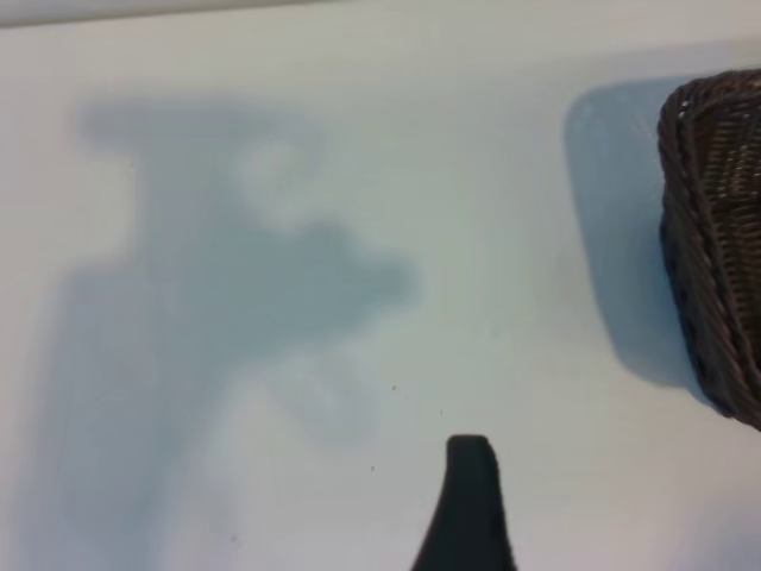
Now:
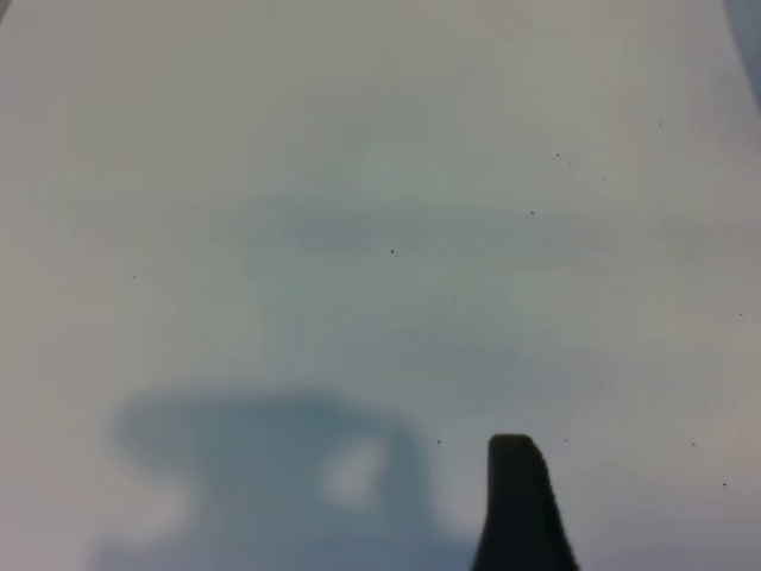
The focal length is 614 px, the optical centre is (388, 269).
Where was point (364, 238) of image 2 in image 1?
out of view
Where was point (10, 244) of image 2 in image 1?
out of view
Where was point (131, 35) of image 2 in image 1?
out of view
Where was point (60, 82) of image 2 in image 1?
out of view
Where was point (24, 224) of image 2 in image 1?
out of view
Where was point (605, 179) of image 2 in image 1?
out of view
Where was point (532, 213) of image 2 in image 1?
out of view
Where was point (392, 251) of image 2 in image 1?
out of view
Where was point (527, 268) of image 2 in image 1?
out of view
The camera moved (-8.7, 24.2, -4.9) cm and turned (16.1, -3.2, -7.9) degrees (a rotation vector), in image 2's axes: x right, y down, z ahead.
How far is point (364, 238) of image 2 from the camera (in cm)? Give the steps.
In image 1: out of view, so can't triangulate
Depth ≈ 22.8 cm
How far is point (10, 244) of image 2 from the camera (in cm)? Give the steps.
In image 1: out of view, so can't triangulate
Depth ≈ 22.0 cm
